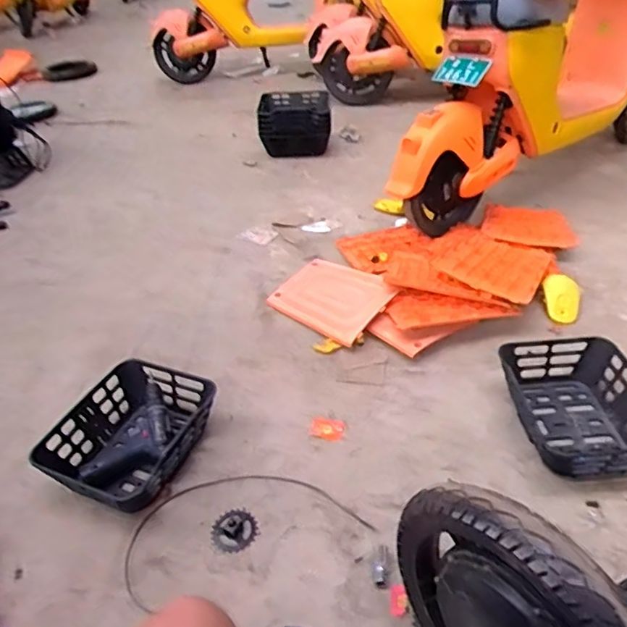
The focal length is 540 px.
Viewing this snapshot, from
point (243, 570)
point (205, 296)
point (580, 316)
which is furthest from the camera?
point (205, 296)

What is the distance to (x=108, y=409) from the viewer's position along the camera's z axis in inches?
48.42

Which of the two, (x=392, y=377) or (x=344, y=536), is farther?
(x=392, y=377)

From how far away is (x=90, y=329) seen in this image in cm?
154.2

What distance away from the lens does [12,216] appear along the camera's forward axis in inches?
85.70

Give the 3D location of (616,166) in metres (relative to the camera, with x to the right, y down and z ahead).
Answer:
(1.217, -0.592, 2.181)

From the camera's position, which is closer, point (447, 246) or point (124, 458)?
point (124, 458)

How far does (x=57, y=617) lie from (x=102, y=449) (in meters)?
0.35

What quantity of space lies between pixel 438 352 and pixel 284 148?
4.471ft

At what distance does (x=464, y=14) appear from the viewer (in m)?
1.52

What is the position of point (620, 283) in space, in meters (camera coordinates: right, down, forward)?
(0.880, -0.086, 1.558)

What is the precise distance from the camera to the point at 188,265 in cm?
169.2

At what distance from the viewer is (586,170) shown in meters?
2.17

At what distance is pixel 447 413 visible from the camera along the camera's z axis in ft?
4.00

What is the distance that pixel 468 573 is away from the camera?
669mm

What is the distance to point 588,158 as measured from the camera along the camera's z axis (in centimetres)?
221.7

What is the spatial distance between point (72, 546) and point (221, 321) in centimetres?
68.5

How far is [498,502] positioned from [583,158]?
202.8cm

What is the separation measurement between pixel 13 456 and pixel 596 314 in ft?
4.86

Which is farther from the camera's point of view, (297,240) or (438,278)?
(297,240)

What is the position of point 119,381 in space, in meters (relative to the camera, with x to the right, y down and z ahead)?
(-0.452, 0.160, 1.266)

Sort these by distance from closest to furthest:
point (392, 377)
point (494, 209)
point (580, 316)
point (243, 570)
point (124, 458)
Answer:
1. point (243, 570)
2. point (124, 458)
3. point (392, 377)
4. point (580, 316)
5. point (494, 209)

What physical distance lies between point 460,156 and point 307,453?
38.96 inches
